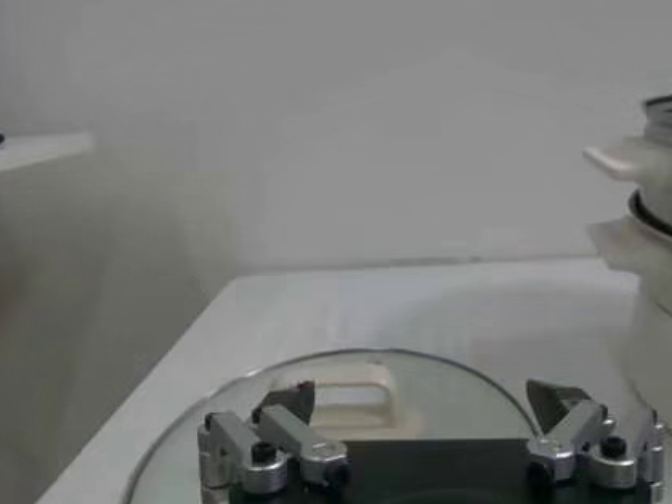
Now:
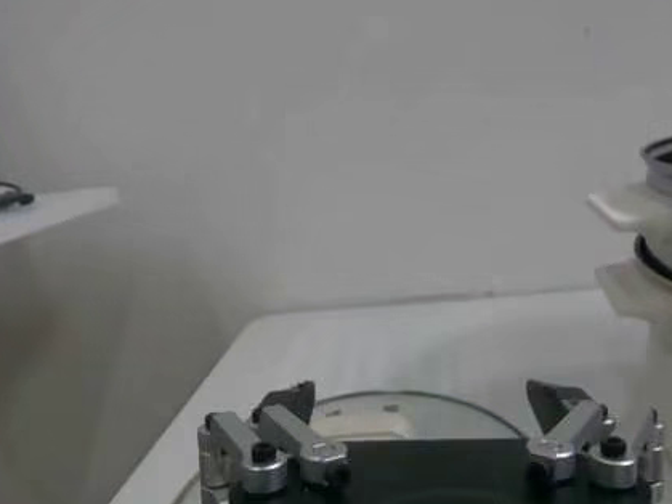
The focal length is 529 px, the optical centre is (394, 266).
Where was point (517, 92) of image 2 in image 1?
[512, 50]
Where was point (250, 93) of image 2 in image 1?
[236, 41]
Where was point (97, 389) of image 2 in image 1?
[71, 346]
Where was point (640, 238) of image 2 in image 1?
[636, 195]
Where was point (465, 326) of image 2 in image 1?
[451, 289]
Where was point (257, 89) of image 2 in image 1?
[243, 36]
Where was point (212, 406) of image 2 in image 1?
[189, 360]
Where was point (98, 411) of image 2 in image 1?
[73, 369]
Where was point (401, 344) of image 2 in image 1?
[385, 304]
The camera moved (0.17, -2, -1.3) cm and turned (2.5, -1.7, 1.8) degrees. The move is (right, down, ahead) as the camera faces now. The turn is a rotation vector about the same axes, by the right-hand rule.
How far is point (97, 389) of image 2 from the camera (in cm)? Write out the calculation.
In image 1: (71, 346)
Lens distortion: small
Corrected for the turn = (71, 346) rotated by (-2.5, 1.7, -1.8) degrees = (93, 378)
Shift in y = 378 − 389 = -11 px
Pixels from centre = 378 − 266 = 112 px
Depth = (focal length × move down − pixels from centre × move ahead) ÷ shift = (529 × (-2) − 112 × (-1.3)) ÷ (-11) = (-1058 − (-145.6)) ÷ (-11) = -912.4 ÷ (-11) = 82.9 cm
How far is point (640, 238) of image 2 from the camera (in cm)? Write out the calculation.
In image 1: (636, 195)
Lens distortion: small
Corrected for the turn = (636, 195) rotated by (-2.5, 1.7, -1.8) degrees = (652, 210)
Shift in y = 210 − 238 = -28 px
Pixels from centre = 210 − 266 = -56 px
Depth = (focal length × move down − pixels from centre × move ahead) ÷ shift = (529 × (-2) − (-56) × (-1.3)) ÷ (-28) = (-1058 − 72.8) ÷ (-28) = -1130.8 ÷ (-28) = 40.4 cm
